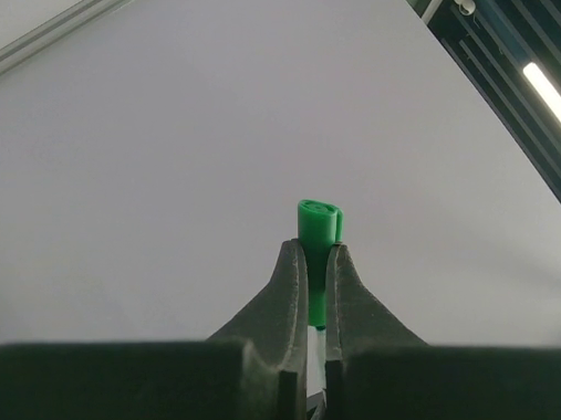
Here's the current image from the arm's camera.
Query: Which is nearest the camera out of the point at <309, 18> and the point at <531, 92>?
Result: Pretty sure it's the point at <309, 18>.
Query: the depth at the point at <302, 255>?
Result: Roughly 13.0 centimetres from the viewpoint.
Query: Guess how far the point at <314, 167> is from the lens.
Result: It's 86.7 centimetres away.
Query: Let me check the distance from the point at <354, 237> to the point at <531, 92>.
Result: roughly 225.7 centimetres
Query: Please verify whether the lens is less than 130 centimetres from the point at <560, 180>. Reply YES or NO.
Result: NO.
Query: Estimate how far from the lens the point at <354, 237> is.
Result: Depth: 85.7 centimetres.
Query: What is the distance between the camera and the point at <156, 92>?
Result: 88.0 centimetres, roughly.
